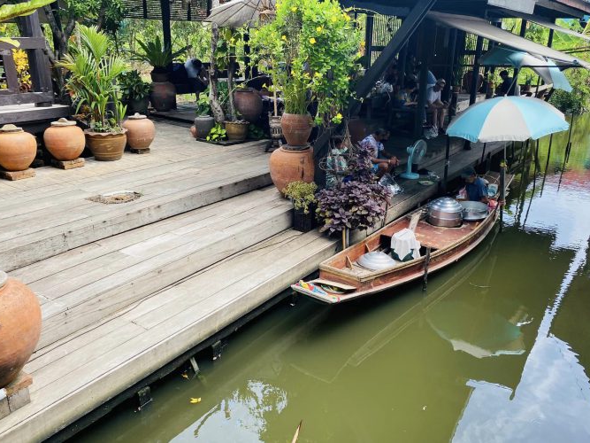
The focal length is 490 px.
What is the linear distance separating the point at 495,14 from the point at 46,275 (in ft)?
34.2

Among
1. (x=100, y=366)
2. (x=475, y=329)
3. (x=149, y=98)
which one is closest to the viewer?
(x=100, y=366)

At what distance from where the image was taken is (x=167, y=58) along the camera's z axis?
10.0 m

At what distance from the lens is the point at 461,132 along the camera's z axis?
6475 millimetres

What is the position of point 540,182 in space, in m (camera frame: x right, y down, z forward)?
(5.19, -0.83, 10.49)

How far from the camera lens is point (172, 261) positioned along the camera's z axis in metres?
4.37

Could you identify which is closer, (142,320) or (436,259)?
(142,320)

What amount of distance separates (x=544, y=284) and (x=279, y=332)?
347 cm

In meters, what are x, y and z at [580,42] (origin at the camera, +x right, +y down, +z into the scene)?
(10.19, -6.36, 17.69)

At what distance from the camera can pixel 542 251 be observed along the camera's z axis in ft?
23.0

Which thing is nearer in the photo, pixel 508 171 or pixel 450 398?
pixel 450 398

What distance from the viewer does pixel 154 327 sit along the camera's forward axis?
12.3ft

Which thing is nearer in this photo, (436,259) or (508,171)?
(436,259)

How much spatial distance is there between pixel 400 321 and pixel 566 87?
802 cm

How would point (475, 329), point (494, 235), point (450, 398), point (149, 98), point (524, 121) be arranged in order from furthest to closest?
point (149, 98), point (494, 235), point (524, 121), point (475, 329), point (450, 398)

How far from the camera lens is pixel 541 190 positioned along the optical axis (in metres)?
9.83

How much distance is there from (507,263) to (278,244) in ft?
11.0

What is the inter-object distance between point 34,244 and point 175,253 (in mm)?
1165

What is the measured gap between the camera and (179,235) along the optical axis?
194 inches

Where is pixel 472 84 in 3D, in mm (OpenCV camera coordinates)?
(3871, -2976, 10783)

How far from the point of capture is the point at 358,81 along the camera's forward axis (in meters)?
6.05

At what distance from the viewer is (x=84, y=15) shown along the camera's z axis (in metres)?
8.27

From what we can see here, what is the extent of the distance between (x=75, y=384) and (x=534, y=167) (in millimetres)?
10881
